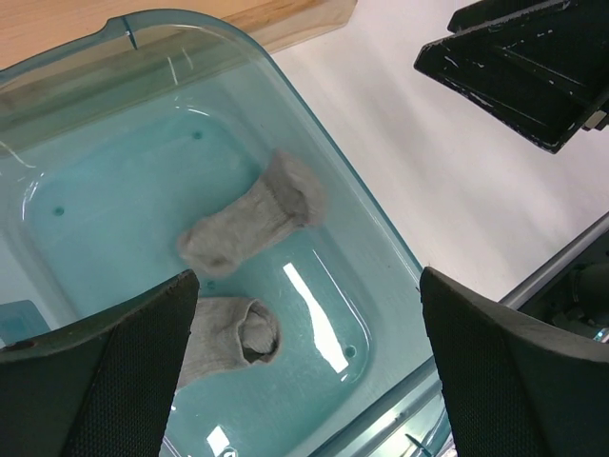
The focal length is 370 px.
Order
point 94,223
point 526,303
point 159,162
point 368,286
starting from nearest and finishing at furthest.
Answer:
point 94,223, point 159,162, point 368,286, point 526,303

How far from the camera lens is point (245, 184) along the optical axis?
1.098ft

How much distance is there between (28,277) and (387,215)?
12.06 inches

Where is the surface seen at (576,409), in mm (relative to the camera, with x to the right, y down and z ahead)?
(44, 30, 61)

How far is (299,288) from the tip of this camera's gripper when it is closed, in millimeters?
184

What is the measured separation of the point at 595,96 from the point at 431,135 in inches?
9.50

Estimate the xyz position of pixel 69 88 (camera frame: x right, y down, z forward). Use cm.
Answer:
(-17.1, -10.1, 26.2)

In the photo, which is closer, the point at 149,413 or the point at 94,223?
the point at 149,413

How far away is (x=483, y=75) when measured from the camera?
17.6cm

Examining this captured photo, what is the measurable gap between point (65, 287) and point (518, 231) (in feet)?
1.41

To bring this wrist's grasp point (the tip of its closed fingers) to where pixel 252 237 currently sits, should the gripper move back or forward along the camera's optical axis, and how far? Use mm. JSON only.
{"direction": "forward", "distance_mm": 164}

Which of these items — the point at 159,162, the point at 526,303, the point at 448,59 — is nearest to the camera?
the point at 448,59

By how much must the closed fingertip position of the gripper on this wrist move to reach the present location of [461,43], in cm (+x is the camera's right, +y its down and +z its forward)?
(7.3, -10.6, 2.4)

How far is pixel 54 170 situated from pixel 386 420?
1.145 feet

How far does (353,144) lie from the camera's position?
36.9 cm

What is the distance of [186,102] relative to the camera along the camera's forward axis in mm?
332

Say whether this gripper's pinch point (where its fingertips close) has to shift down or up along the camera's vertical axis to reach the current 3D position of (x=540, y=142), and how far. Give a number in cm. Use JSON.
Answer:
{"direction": "up", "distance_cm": 5.9}

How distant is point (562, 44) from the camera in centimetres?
15.5

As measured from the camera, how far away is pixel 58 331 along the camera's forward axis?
85 mm

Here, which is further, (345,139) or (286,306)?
(345,139)

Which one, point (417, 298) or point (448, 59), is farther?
point (417, 298)

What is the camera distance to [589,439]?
2.37 inches

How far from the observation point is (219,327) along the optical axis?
290 mm

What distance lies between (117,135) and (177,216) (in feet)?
0.28

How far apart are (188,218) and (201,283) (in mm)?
56

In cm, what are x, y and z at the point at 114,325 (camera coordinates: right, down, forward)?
(-4.7, 2.3, 8.9)

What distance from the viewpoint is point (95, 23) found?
1.067ft
